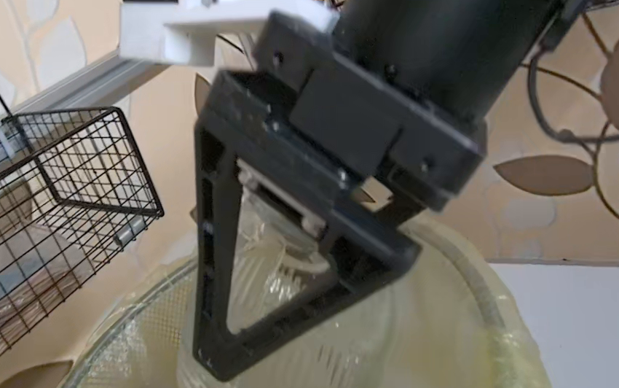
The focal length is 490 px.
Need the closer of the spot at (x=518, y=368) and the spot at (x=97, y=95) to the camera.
the spot at (x=518, y=368)
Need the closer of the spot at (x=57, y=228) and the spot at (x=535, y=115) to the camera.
the spot at (x=57, y=228)
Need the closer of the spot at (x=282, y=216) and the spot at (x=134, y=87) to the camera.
the spot at (x=282, y=216)
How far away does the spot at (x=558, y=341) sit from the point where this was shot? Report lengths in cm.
53.6cm
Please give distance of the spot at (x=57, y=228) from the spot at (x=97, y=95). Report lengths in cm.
13.9cm
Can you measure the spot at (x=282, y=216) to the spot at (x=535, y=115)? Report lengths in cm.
54.3cm
